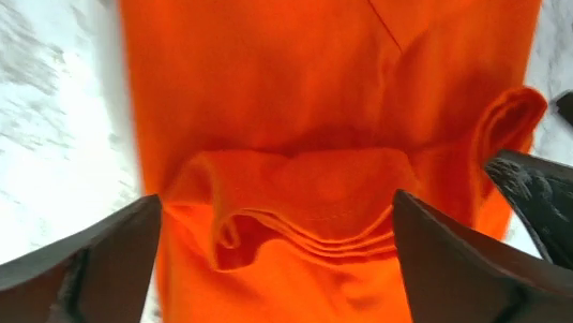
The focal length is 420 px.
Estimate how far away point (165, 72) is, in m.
0.18
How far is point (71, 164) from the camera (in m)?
0.19
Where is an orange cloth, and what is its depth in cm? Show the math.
Location: (330, 42)
Opposite edges: (138, 141), (529, 141)
Size in the image = 529 - 138 = 391 px
Actual size ≈ 18.5 cm
Distance from the camera = focal length · actual size / size in the image = 420 · 18.5 / 391 = 19.9 cm
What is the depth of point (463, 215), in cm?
19.7
